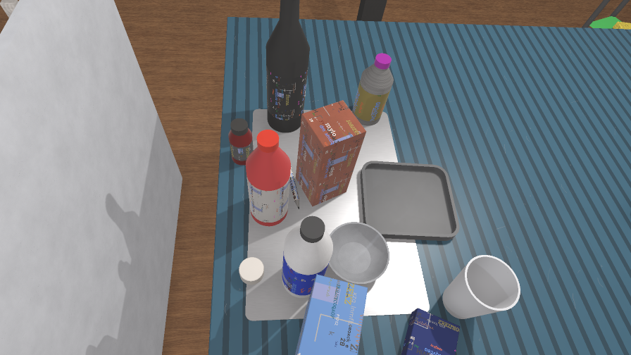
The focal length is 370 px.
### What is the depth value of the bottle @ <240, 141>?
Looks like 66.0cm.

### Kindly provide the distance between the bottle @ <240, 141> and the tray @ <408, 201>.
Approximately 33.7cm.

### If I drew a straight line from the spot at <239, 114> to the spot at <429, 31>, how long would it be?
Just about 59.3cm.

